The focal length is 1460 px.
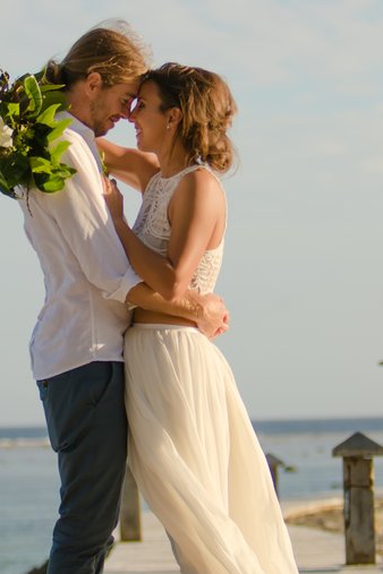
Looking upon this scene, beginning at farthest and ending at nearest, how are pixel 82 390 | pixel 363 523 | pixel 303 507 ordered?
pixel 303 507, pixel 363 523, pixel 82 390

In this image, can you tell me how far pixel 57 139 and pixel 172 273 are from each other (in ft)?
1.87

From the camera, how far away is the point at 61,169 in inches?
184

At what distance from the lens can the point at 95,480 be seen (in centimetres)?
473

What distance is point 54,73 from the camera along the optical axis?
4.87m

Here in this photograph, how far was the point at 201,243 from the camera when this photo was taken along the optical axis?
15.7 ft

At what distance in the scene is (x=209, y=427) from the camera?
4.87 meters

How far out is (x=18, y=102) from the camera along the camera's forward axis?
471 cm

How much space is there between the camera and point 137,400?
4.77 metres

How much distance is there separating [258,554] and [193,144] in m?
1.40

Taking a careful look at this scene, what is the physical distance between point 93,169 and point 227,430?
3.27 ft

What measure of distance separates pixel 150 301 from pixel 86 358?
28 cm

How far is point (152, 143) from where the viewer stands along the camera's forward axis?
4880mm

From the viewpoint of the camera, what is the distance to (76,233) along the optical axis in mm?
4705

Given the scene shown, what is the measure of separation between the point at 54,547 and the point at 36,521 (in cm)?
3293

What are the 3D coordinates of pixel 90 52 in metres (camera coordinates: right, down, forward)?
(-0.33, -0.77, 4.80)

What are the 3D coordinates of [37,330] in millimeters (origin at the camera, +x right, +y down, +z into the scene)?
(-518, 145, 4907)

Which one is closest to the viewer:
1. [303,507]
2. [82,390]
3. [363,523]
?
[82,390]

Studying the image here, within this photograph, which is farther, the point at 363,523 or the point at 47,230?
the point at 363,523

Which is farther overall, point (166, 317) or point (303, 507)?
point (303, 507)

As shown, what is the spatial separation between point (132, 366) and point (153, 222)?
501 millimetres

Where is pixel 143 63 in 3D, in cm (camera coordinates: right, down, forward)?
(-16, -75, 487)
